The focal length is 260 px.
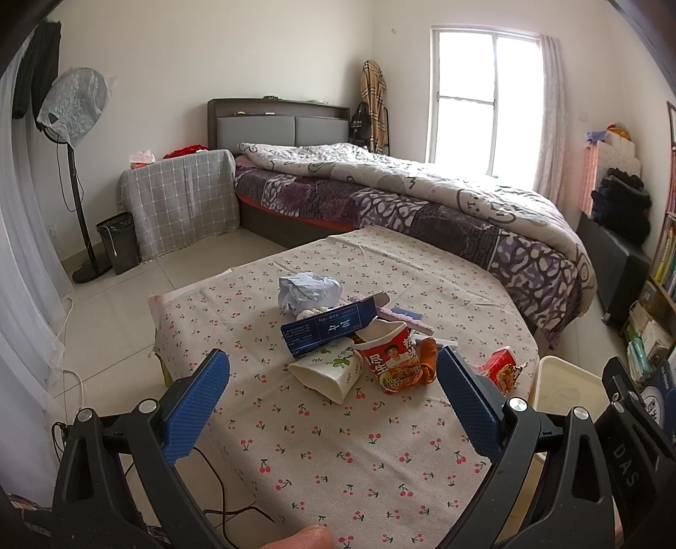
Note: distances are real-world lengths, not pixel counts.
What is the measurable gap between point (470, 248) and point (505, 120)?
2.326 metres

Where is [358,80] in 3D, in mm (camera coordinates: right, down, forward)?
(282, -2258, 2305)

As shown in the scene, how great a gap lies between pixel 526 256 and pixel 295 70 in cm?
239.5

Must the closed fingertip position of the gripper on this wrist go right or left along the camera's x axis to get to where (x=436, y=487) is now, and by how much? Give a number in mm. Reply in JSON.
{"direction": "right", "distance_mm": 110}

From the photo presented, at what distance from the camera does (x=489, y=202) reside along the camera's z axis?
69.4 cm

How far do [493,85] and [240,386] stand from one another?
3.093 meters

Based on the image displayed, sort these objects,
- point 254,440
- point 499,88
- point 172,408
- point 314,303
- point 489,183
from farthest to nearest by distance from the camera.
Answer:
point 499,88, point 489,183, point 314,303, point 254,440, point 172,408

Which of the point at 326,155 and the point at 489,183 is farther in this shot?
the point at 326,155

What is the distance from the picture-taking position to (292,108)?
1.908 m

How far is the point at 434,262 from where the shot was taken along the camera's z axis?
0.622m

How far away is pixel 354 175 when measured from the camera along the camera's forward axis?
1.018 metres

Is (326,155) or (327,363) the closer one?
(327,363)

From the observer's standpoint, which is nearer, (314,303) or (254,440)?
(254,440)

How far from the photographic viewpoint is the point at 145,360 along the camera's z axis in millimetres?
638

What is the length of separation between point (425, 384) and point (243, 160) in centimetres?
173.1

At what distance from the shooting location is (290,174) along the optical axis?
1263 mm

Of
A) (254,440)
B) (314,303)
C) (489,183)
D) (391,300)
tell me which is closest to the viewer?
(254,440)

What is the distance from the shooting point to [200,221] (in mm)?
1358

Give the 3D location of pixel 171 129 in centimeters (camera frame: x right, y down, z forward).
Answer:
(-114.7, -107.0, 135.8)

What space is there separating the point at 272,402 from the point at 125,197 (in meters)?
1.378

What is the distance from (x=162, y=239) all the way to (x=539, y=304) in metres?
1.670

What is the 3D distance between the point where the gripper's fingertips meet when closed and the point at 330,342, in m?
0.228

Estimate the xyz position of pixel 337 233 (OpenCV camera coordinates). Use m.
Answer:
(0.016, -0.180, 1.006)

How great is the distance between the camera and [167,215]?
1190mm

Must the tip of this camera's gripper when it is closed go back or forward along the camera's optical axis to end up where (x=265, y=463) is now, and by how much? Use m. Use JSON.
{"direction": "forward", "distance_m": 0.094}

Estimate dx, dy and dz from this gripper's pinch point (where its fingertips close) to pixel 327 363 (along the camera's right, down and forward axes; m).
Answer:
(-0.007, 0.069, 0.184)

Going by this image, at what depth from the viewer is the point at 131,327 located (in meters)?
0.750
